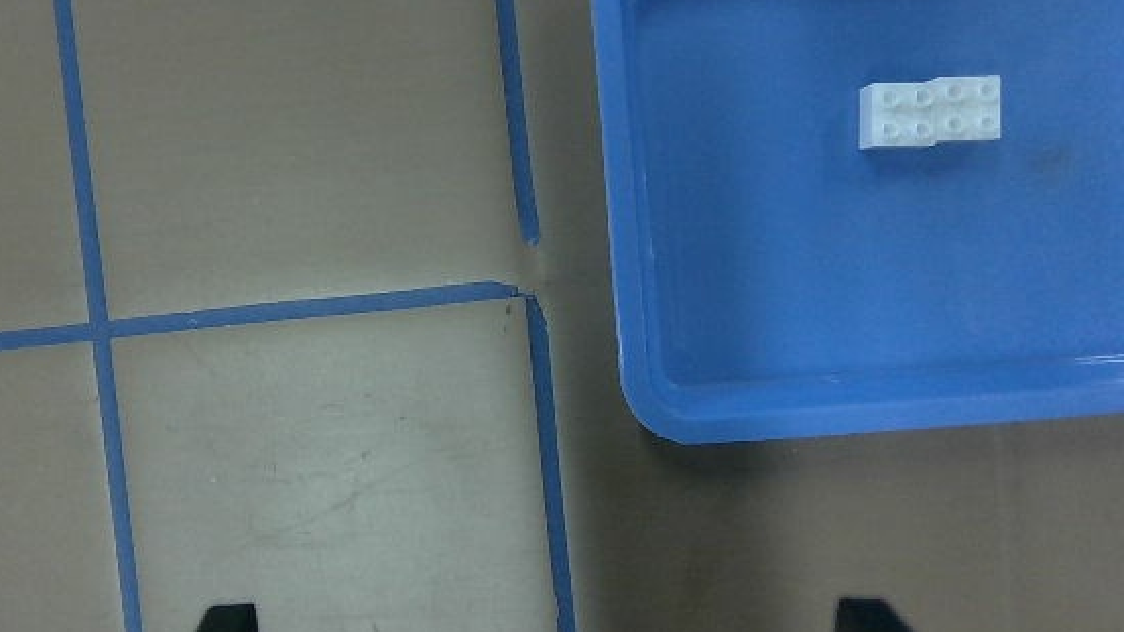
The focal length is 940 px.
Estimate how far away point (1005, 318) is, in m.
0.498
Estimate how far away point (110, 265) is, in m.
0.519
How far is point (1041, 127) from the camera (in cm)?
49.3
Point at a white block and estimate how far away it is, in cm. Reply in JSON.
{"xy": [946, 108], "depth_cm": 47.5}
